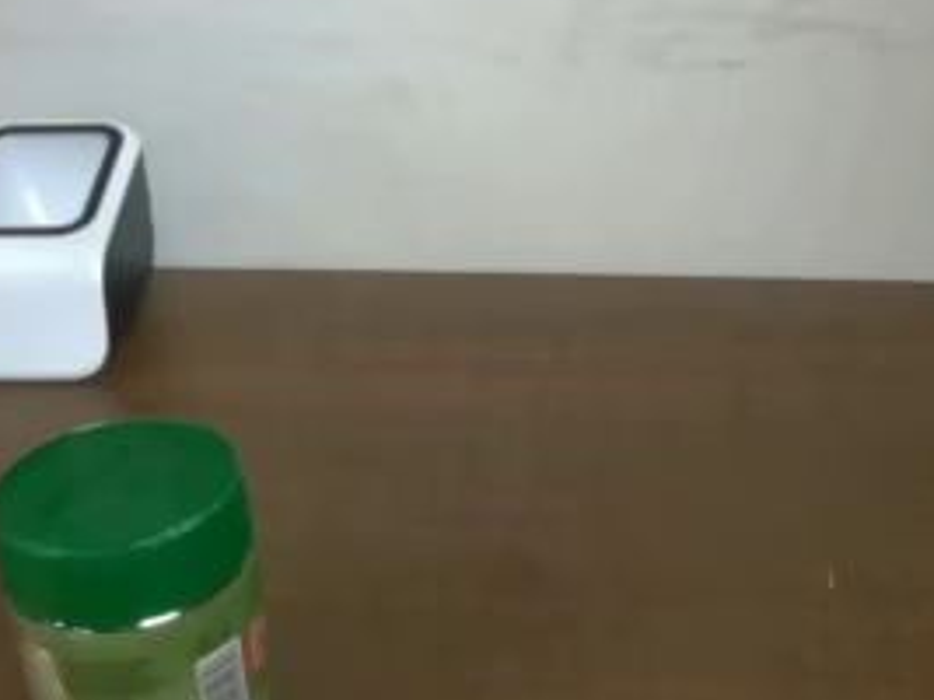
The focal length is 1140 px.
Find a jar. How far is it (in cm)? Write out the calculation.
Pixel: (120, 505)
Edges: (16, 623), (261, 582)
Apparent size = √((261 - 16)² + (623 - 582)²) = 248 px
Actual size ≈ 6.3 cm
Depth = focal length · actual size / apparent size = 1140 · 6.3 / 248 = 29.0 cm
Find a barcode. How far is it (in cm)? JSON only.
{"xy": [222, 673], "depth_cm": 30.4}
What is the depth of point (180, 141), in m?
0.611
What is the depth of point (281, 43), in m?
0.579
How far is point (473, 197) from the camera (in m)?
0.611
